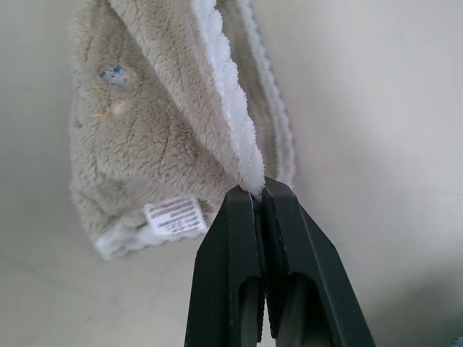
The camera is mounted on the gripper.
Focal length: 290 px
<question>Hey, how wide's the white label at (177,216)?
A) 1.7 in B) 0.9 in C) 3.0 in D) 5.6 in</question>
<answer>B</answer>
